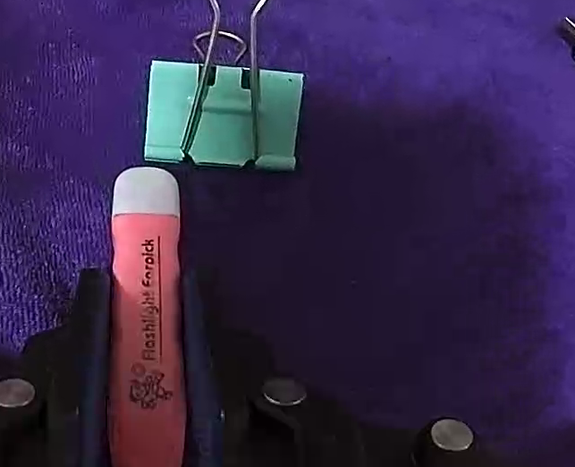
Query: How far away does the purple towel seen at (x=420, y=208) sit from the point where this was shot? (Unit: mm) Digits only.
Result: 159
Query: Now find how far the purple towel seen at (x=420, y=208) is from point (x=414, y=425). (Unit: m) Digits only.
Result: 0.062
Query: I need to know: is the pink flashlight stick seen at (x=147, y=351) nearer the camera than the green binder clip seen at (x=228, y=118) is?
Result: Yes
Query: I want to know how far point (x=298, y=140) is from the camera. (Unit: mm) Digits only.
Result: 159
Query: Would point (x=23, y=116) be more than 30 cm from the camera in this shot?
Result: No
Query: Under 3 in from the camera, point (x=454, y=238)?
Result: No
